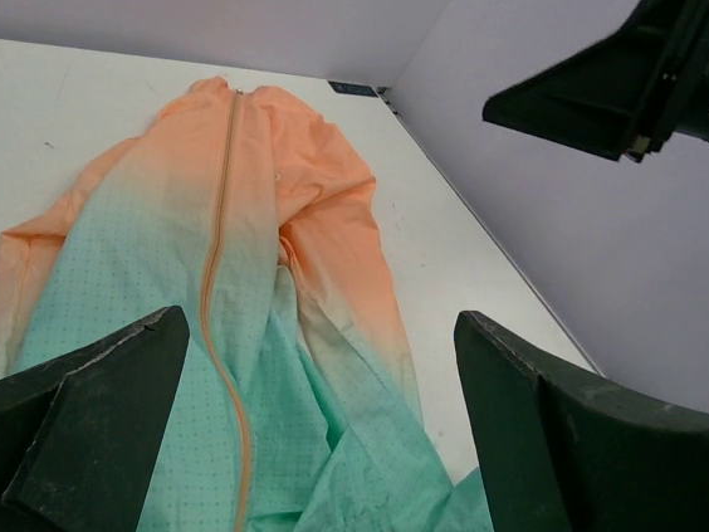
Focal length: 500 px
What's the depth to point <264, 497>?
Options: 37.3 cm | 56.1 cm | 84.4 cm
37.3 cm
Compare point <122, 47> with the white table at <57, 97>: which one is closer to the camera?
Options: point <122, 47> | the white table at <57, 97>
the white table at <57, 97>
Compare the depth of point <658, 0> and the thin peach-to-teal fabric jacket at <308, 223>. Which is farther?
Options: point <658, 0> | the thin peach-to-teal fabric jacket at <308, 223>
the thin peach-to-teal fabric jacket at <308, 223>
how far is it point <79, 516> to point <433, 484>
Options: 4.1 cm | 19.2 cm | 41.5 cm | 8.9 cm
41.5 cm
Can you measure the white table at <57, 97> to the thin peach-to-teal fabric jacket at <308, 223>?
Options: 15.7 cm | 30.7 cm
30.7 cm
Can you tell me which is farther away, point <433, 484> or point <81, 268>?
Options: point <81, 268> | point <433, 484>
point <433, 484>
